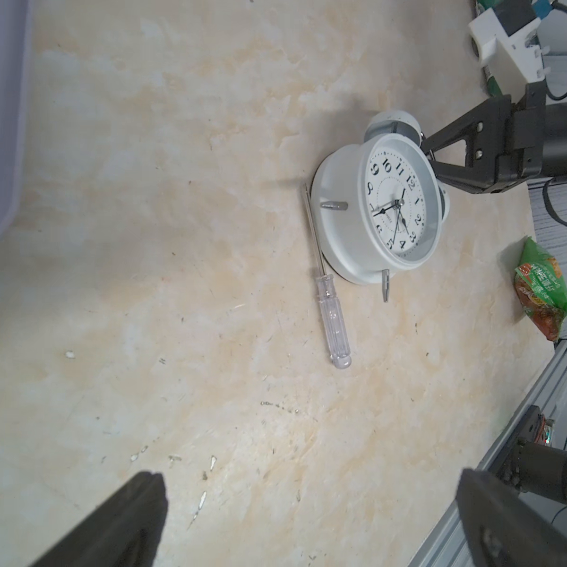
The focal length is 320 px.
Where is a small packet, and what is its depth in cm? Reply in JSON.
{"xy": [542, 289], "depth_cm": 44.1}
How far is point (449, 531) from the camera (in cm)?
34.9
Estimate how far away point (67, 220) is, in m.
0.16
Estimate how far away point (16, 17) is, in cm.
15.1
